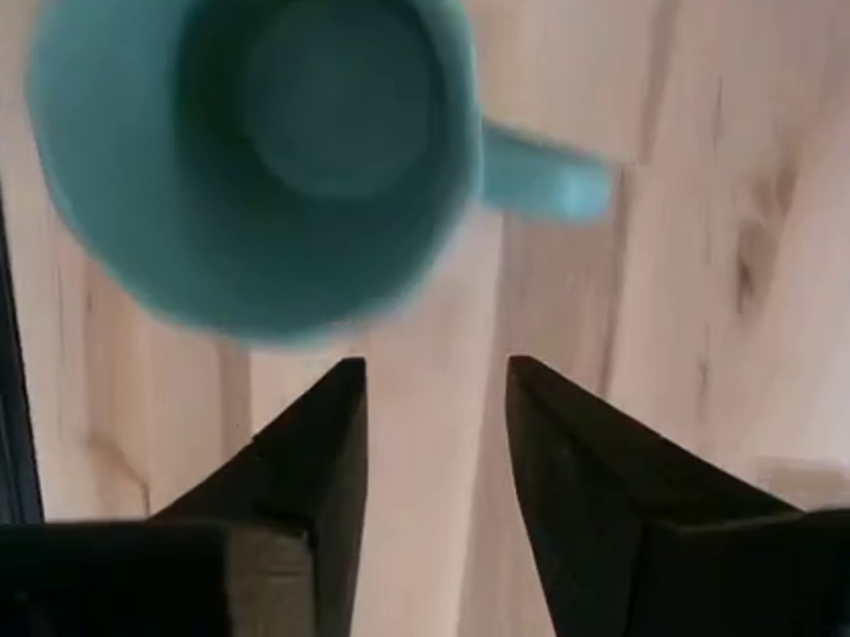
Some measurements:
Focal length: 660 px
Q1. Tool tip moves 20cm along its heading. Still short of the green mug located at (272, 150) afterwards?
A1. no

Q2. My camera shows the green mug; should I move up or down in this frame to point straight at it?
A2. Up in the wrist-cam view.

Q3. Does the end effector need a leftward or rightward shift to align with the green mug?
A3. Left!

